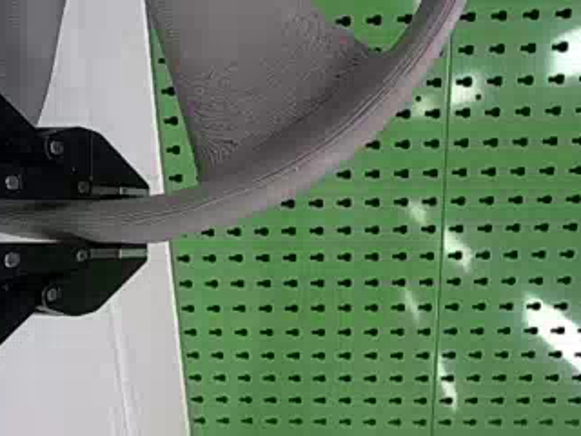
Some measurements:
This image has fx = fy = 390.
depth separation pixel (491, 129) to pixel (371, 393): 102 mm
pixel (151, 49) camera range: 671 mm
pixel (275, 366) camera distance: 758 mm
measured depth of pixel (84, 66): 492 mm
depth reading for pixel (505, 373): 723 mm
pixel (313, 280) camera range: 723 mm
